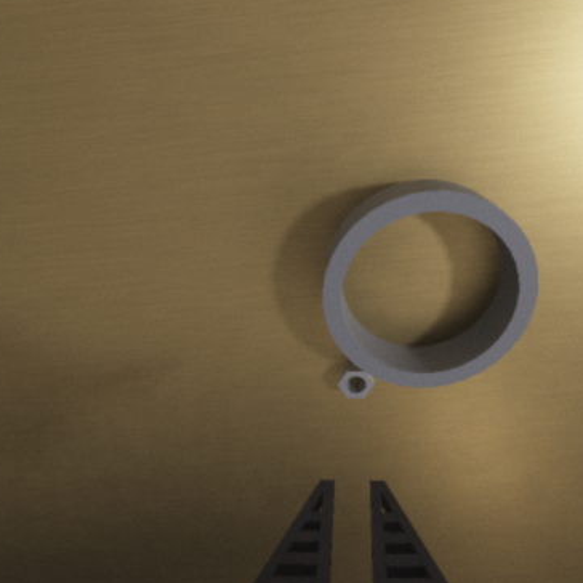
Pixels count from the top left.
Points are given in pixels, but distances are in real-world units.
(1) Distance of pixel 538,84 relative to pixel 133,250? Tell me briefly.
Solution: That's roughly 7.4 inches.
(2) quick check: pixel 69,333 or pixel 463,148 closer to cam? Tell me briefly.
Solution: Pixel 463,148 is in front.
(3) please estimate depth for the nut seen at 354,386
Tell me briefly.
Solution: Looks like 9.2 inches.
(4) distance from pixel 381,321 to the nut seen at 354,386? Tell me briefly.
Solution: Close to 1.6 inches.
(5) Guess how far pixel 133,250 is from the lens. Tell me briefly.
Solution: Looks like 8.6 inches.
(6) Estimate the distance that separates pixel 69,333 and pixel 463,148. Tell me briefly.
Solution: Looks like 8.2 inches.
